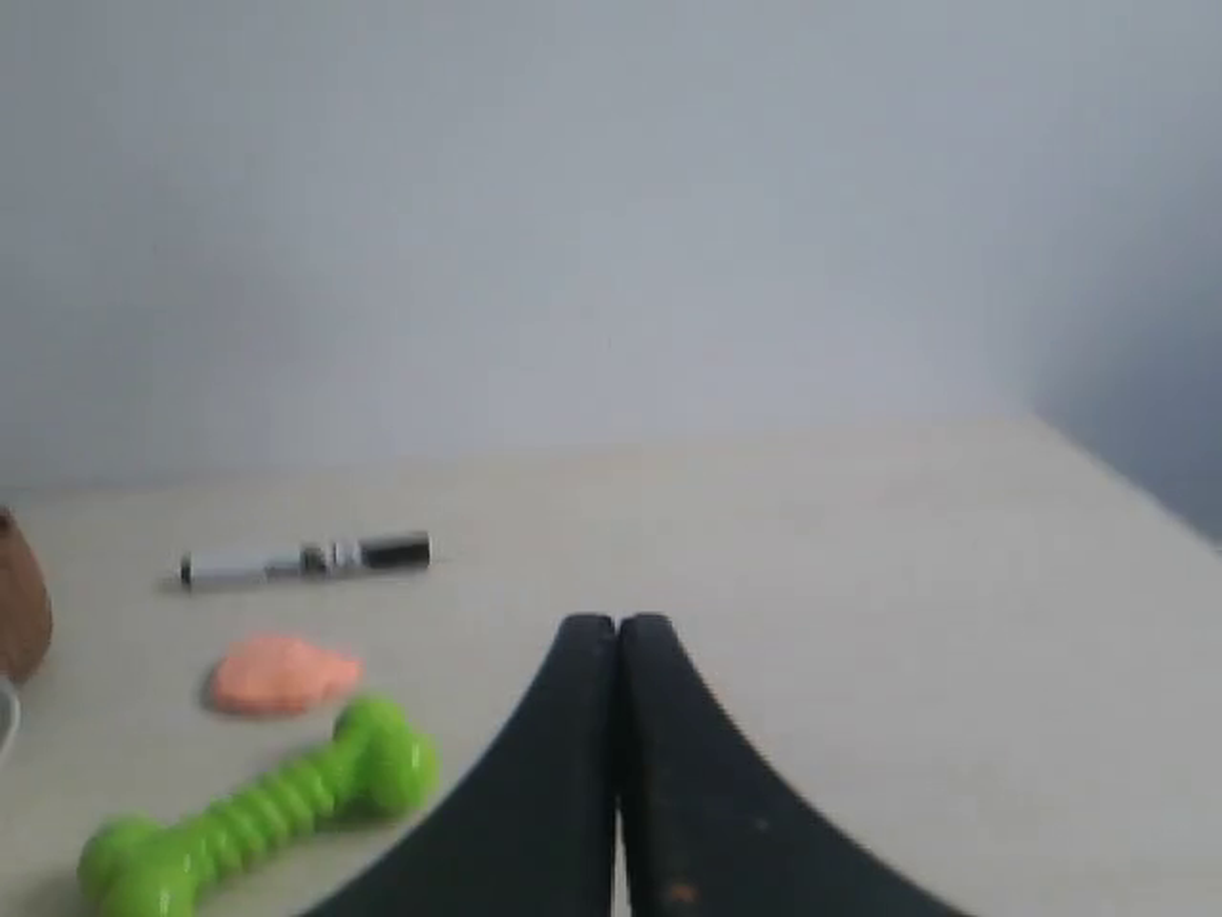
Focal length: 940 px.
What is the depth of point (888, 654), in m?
0.489
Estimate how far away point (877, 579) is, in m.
0.553
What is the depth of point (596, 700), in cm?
9.3
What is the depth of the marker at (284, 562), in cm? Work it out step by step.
True size ≈ 14.8 cm
Edge pixels: (179, 573), (430, 549)
Size in the image = √((430 − 179)² + (573 − 549)²) = 252 px
Depth = focal length × true size / size in the image = 940 × 14.8 / 252 = 55.2 cm
